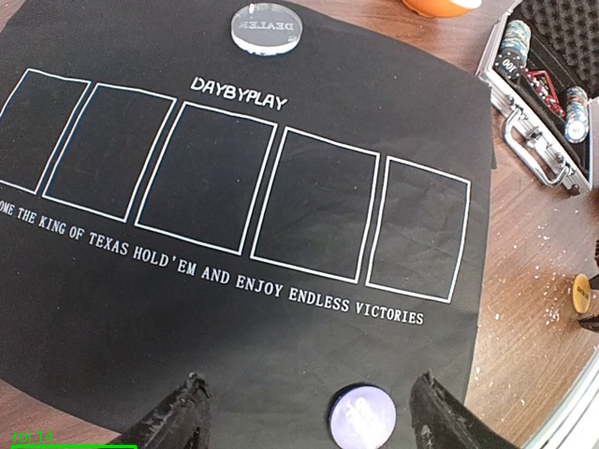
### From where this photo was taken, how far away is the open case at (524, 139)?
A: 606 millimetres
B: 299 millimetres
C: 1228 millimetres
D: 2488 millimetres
B

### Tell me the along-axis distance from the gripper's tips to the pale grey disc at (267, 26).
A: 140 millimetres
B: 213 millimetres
B

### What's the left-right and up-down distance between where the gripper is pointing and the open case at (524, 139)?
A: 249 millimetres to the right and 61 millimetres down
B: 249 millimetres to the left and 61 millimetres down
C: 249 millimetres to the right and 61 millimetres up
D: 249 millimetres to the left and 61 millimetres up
C

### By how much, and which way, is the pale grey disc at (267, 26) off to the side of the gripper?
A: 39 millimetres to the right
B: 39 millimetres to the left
B

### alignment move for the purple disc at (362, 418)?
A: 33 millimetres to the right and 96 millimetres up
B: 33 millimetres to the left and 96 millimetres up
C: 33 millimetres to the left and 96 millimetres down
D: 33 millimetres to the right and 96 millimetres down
D

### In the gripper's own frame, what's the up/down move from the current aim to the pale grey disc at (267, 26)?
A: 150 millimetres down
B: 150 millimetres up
B

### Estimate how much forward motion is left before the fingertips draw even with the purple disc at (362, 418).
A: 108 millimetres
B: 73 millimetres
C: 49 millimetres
C

